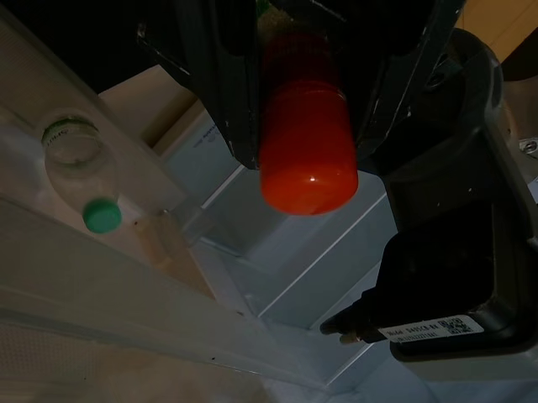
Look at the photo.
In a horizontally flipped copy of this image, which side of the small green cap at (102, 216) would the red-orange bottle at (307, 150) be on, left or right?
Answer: left
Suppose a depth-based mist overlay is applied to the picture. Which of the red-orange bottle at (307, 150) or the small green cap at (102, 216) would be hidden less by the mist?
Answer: the red-orange bottle
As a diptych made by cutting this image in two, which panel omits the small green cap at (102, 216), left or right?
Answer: right
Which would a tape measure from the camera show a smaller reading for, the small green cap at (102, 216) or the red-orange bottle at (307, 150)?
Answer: the red-orange bottle
